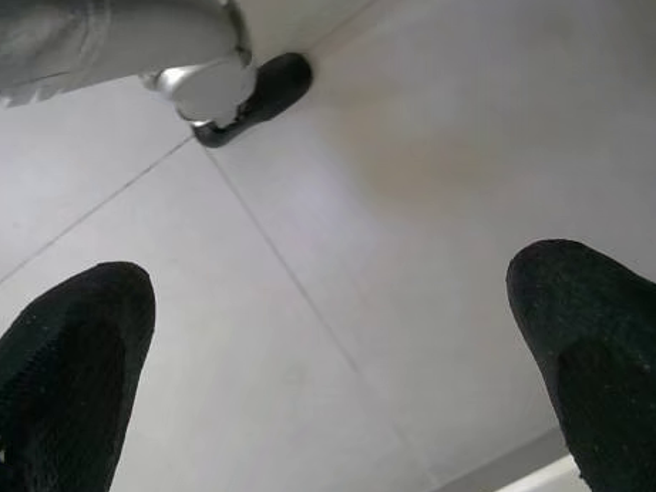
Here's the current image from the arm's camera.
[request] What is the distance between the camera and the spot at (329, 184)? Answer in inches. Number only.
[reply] 27.7
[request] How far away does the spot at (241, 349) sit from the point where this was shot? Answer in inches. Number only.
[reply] 29.8
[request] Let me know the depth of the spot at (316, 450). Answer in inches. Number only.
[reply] 30.2
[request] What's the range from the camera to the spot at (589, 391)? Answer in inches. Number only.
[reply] 3.2
